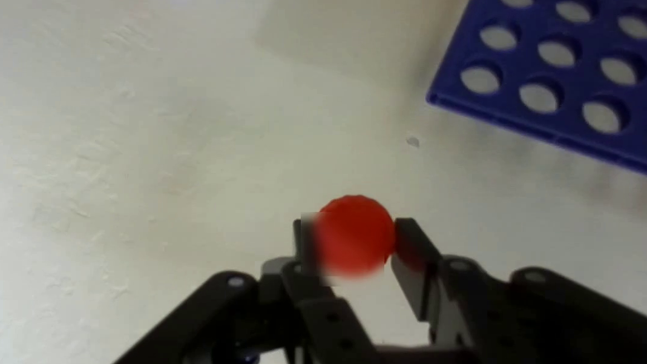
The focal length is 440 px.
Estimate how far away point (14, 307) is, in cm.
39.2
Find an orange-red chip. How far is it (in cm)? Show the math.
Location: (356, 230)
Opposite edges: (348, 195), (362, 275)
Span in the image = √((362 − 348)² + (275 − 195)²) = 81 px
True span ≈ 2.9 cm
Distance = focal length × true span / span in the image = 440 × 2.9 / 81 = 15.8 cm
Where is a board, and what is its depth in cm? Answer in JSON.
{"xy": [580, 83], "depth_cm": 25.4}
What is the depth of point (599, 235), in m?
0.382
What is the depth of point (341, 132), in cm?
40.7
